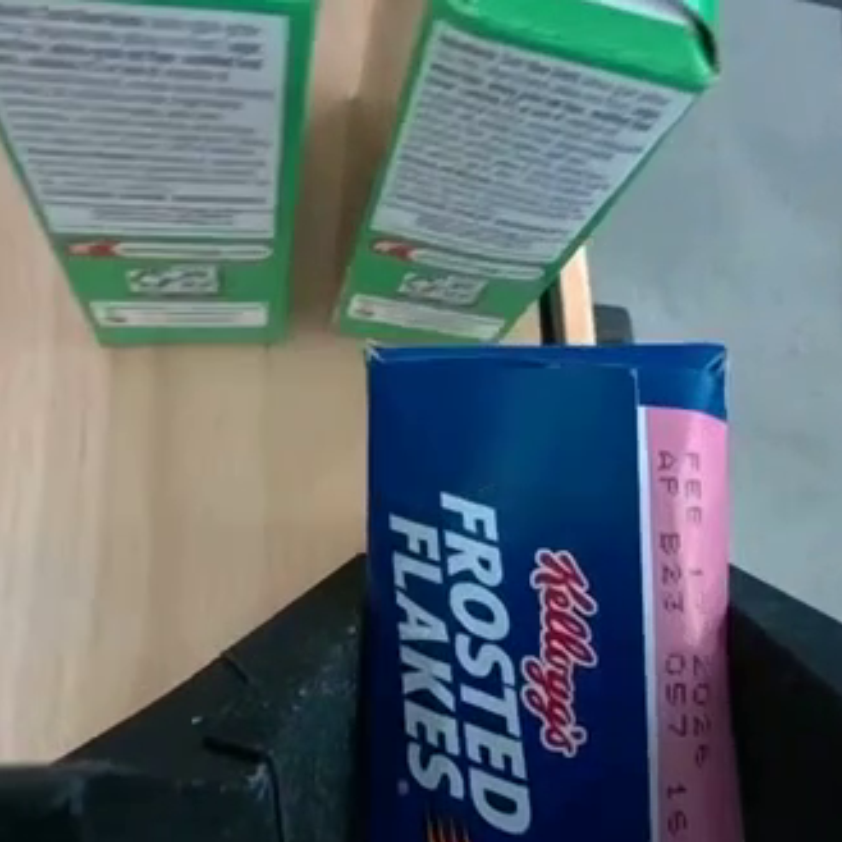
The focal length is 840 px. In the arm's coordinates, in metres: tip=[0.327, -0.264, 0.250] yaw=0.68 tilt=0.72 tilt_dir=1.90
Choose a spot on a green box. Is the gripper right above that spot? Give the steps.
Green box: at (147, 93)
Where the gripper would land: (554, 595)
Gap right in the image: about -0.056 m
Gap up in the image: about 0.062 m
Image right, in the arm's axes = (cos(yaw), sin(yaw)) = (cos(0.68), sin(0.68)) = (0.778, 0.629)
Image up, in the arm's axes = (-sin(yaw), cos(yaw)) = (-0.629, 0.778)
Move = gap right * image right + gap up * image up = -0.056 * (0.778, 0.629) + 0.062 * (-0.629, 0.778) = (-0.083, 0.013) m
Target = tip + move = (0.327, -0.264) + (-0.083, 0.013) = (0.244, -0.251) m
Length of the move = sqrt((-0.083)^2 + 0.013^2) = 0.084 m
Lined up (within 0.02 m)? 0.084 >= 0.02, so no
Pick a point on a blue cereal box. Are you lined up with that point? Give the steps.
Blue cereal box: at (548, 753)
Where the gripper would land: (554, 595)
Gap right in the image: about -0.010 m
Gap up in the image: about -0.019 m
Image right, in the arm's axes = (cos(yaw), sin(yaw)) = (cos(0.68), sin(0.68)) = (0.778, 0.629)
Image up, in the arm's axes = (-sin(yaw), cos(yaw)) = (-0.629, 0.778)
Move = gap right * image right + gap up * image up = -0.010 * (0.778, 0.629) + (-0.019) * (-0.629, 0.778) = (0.004, -0.021) m
Target = tip + move = (0.327, -0.264) + (0.004, -0.021) = (0.331, -0.285) m
Length of the move = sqrt(0.004^2 + (-0.021)^2) = 0.021 m
Lined up (within 0.02 m)? 0.021 >= 0.02, so no
